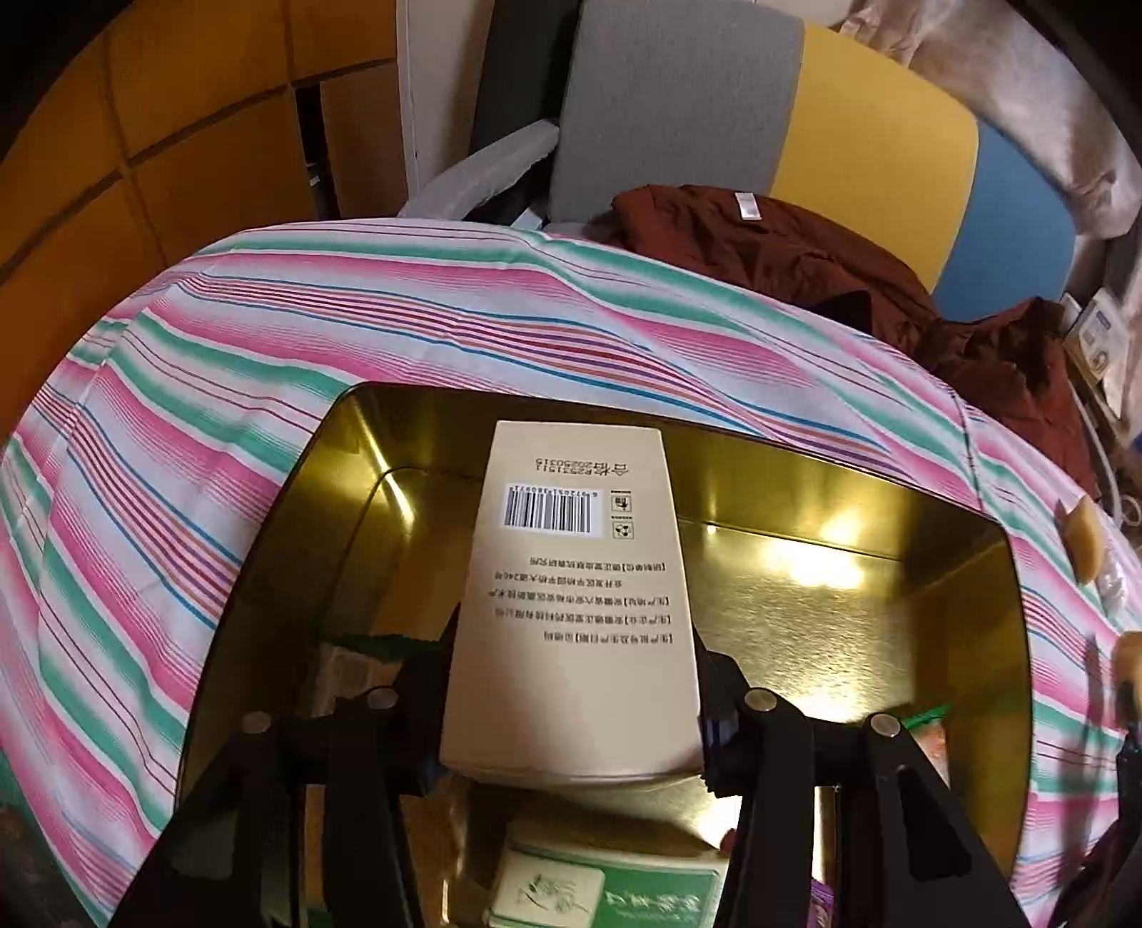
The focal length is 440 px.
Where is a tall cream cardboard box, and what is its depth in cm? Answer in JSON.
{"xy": [571, 613], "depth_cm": 8.8}
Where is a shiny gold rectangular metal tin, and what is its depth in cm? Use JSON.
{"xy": [856, 613], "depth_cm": 15.1}
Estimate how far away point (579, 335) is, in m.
0.21
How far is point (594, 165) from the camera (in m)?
0.60
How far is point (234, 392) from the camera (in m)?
0.19
